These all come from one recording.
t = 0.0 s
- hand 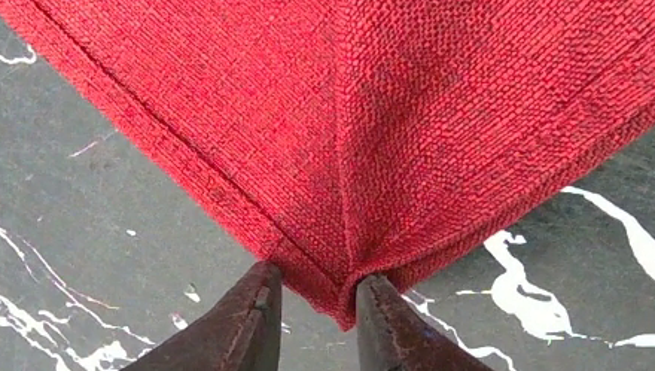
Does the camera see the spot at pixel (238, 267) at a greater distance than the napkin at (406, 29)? Yep.
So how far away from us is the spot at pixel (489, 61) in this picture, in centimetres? 11.5 centimetres.
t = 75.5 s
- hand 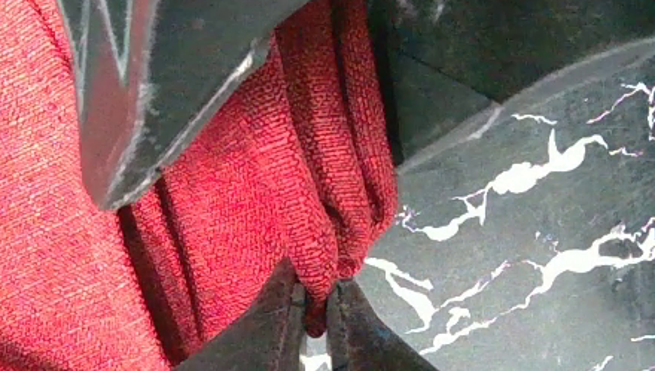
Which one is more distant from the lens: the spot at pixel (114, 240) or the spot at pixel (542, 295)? The spot at pixel (542, 295).
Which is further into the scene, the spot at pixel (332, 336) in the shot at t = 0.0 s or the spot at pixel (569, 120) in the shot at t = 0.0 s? The spot at pixel (332, 336) in the shot at t = 0.0 s.
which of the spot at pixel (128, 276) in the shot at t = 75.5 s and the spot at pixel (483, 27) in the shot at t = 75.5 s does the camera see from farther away The spot at pixel (128, 276) in the shot at t = 75.5 s.
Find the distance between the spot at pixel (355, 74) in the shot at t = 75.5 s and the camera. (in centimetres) 13.4 centimetres.
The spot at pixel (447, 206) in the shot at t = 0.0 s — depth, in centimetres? 12.9 centimetres.
